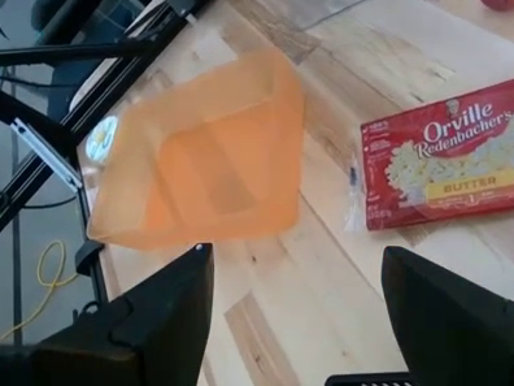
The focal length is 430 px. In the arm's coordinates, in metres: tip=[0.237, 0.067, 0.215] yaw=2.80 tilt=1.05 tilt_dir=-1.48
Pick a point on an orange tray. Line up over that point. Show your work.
Orange tray: pixel (195, 161)
Where the gripper would land: (493, 371)
Offset right in the image ≈ -0.279 m
Offset up in the image ≈ 0.270 m
Image right, in the arm's axes = (cos(yaw), sin(yaw)) = (cos(2.80), sin(2.80)) = (-0.942, 0.335)
Image up, in the arm's axes = (-sin(yaw), cos(yaw)) = (-0.335, -0.942)
Move = offset right * image right + offset up * image up = -0.279 * (-0.942, 0.335) + 0.270 * (-0.335, -0.942) = (0.172, -0.348) m
Target = tip + move = (0.237, 0.067) + (0.172, -0.348) = (0.409, -0.281) m
Length of the move = sqrt(0.172^2 + (-0.348)^2) = 0.388 m
Already lined up (within 0.02 m)? 0.388 >= 0.02, so no
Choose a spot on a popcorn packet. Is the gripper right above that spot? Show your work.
Popcorn packet: pixel (482, 150)
Where the gripper would land: (493, 371)
Offset right in the image ≈ 0.035 m, after correcting for the viewing angle (in raw pixels, the point is left of the landing spot)
Offset up in the image ≈ 0.150 m
Image right, in the arm's axes = (cos(yaw), sin(yaw)) = (cos(2.80), sin(2.80)) = (-0.942, 0.335)
Image up, in the arm's axes = (-sin(yaw), cos(yaw)) = (-0.335, -0.942)
Move = offset right * image right + offset up * image up = 0.035 * (-0.942, 0.335) + 0.150 * (-0.335, -0.942) = (-0.083, -0.130) m
Target = tip + move = (0.237, 0.067) + (-0.083, -0.130) = (0.154, -0.063) m
Length of the move = sqrt((-0.083)^2 + (-0.130)^2) = 0.154 m
Lined up (within 0.02 m)? 0.154 >= 0.02, so no
